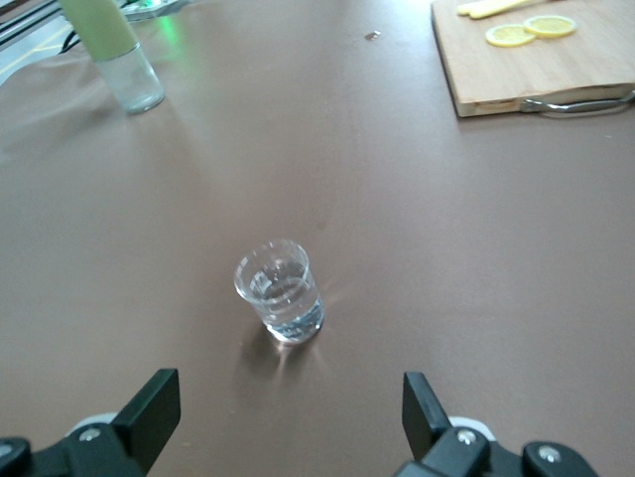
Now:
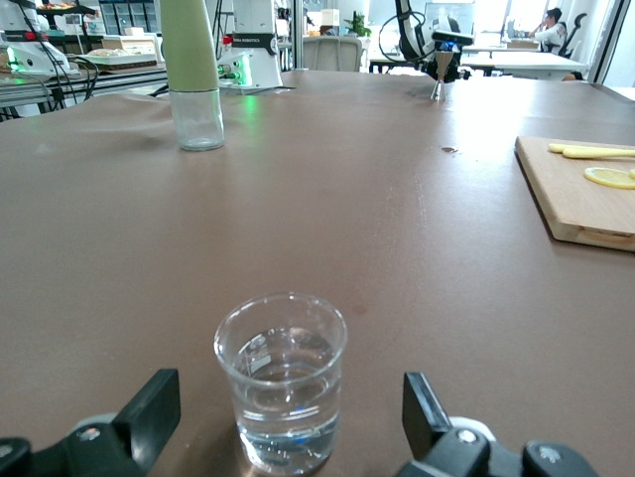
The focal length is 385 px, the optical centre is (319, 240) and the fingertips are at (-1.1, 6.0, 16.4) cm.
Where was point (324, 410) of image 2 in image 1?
[311, 300]
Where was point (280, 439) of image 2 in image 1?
[292, 323]
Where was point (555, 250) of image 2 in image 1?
[461, 129]
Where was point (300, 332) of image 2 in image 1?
[282, 261]
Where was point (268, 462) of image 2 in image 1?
[289, 337]
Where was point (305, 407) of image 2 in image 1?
[300, 302]
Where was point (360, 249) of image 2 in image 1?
[312, 174]
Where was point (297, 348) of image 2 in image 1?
[283, 271]
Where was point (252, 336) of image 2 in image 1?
[254, 274]
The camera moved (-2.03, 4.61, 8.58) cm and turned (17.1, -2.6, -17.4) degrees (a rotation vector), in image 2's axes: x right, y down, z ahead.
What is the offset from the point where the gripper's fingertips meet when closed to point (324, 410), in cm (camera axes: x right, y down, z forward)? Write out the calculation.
Match in image 1: (311, 300)
Lens distortion: small
With the camera's turn undone = (311, 300) rotated by (-17.1, 2.6, 17.4) degrees = (291, 422)
Shift in x = 291 - 324 = -33 px
Pixels from centre = 291 - 319 = -28 px
Depth = (focal length * move right - pixels from centre * move ahead) / shift = (385 * (-2.03) - (-28) * 8.58) / (-33) = (-781.55 - (-240.24)) / (-33) = -541.31 / (-33) = 16.4 cm
Right of the camera = (x - centre x) * depth / focal length = (324 - 319) * 16.4 / 385 = 0.2 cm
Down from the camera = (y - centre y) * depth / focal length = (410 - 240) * 16.4 / 385 = 7.2 cm
From the fingertips = (right, down, depth) - fingertips = (0.2, 7.2, 16.4) - (-1.1, 6.0, 16.4) = (1.3, 1.2, 0.0) cm
Between the fingers? maybe
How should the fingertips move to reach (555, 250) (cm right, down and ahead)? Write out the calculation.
Match in image 1: (461, 129)
Lens distortion: small
With the camera's turn undone = (461, 129) rotated by (-17.1, 2.6, 17.4) degrees = (487, 294)
Shift in x = 487 - 555 = -68 px
Pixels from centre = 487 - 319 = 168 px
Depth = (focal length * move right - pixels from centre * move ahead) / shift = (385 * (-2.03) - 168 * 8.58) / (-68) = (-781.55 - 1441.44) / (-68) = -2222.99 / (-68) = 32.7 cm
Right of the camera = (x - centre x) * depth / focal length = (555 - 319) * 32.7 / 385 = 20.0 cm
Down from the camera = (y - centre y) * depth / focal length = (250 - 240) * 32.7 / 385 = 0.8 cm
From the fingertips = (right, down, depth) - fingertips = (20.0, 0.8, 32.7) - (-1.1, 6.0, 16.4) = (21.1, -5.2, 16.3) cm
Between the fingers? no
